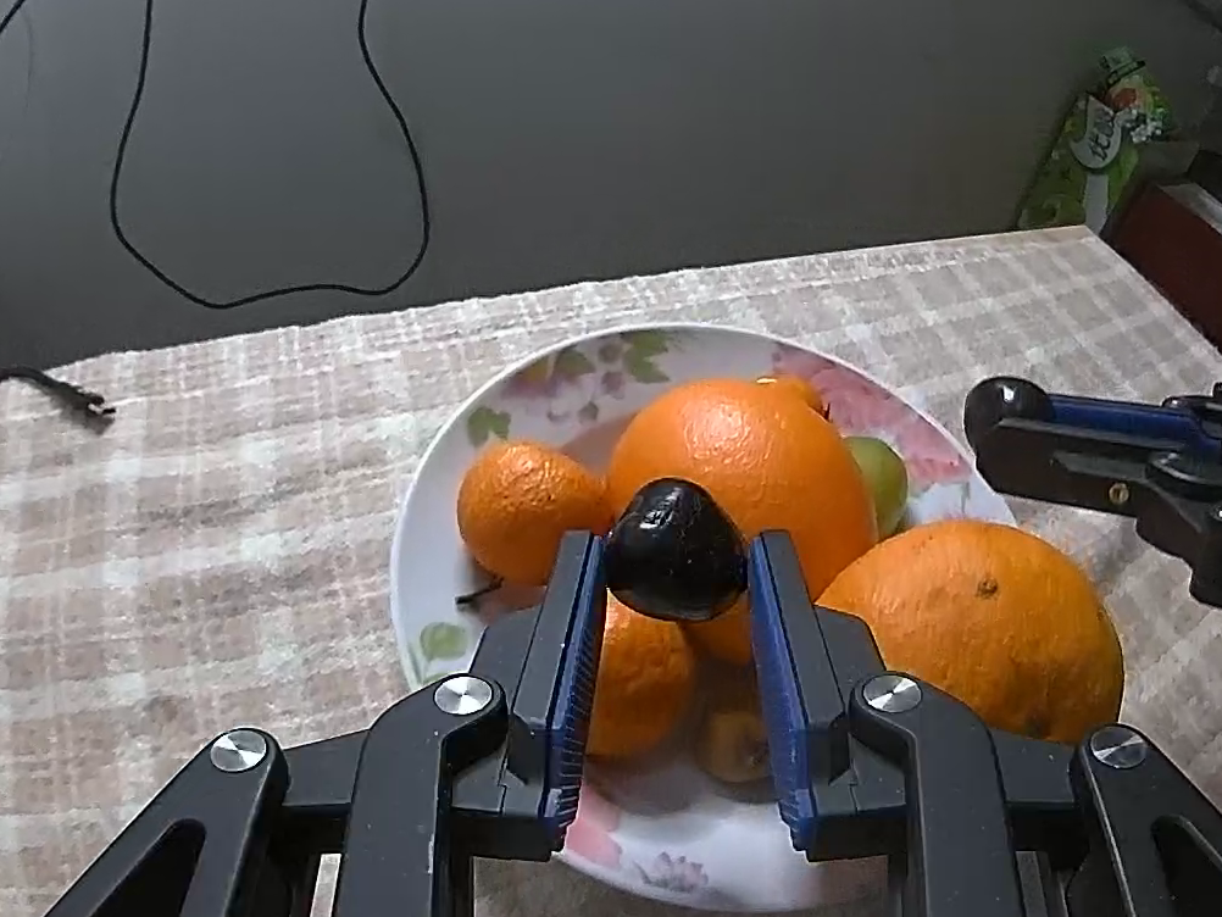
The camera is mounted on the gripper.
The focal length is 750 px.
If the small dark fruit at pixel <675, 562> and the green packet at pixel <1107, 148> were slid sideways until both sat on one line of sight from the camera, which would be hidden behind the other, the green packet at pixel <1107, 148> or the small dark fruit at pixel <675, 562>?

the green packet

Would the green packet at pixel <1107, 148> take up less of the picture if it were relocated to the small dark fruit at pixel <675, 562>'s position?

no

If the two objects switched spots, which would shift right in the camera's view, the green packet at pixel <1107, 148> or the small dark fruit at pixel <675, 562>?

the small dark fruit

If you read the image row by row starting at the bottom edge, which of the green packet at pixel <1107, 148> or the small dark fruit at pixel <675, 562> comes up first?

the small dark fruit

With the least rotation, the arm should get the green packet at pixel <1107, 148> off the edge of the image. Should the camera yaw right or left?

left

